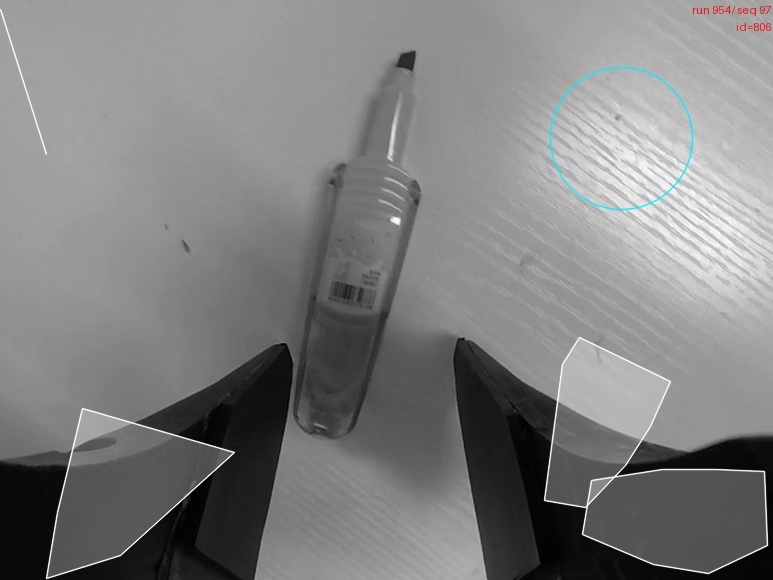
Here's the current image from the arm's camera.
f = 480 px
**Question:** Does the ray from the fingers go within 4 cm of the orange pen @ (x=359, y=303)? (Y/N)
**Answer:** Y

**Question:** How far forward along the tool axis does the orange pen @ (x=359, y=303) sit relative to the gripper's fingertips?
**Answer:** 0.7 cm

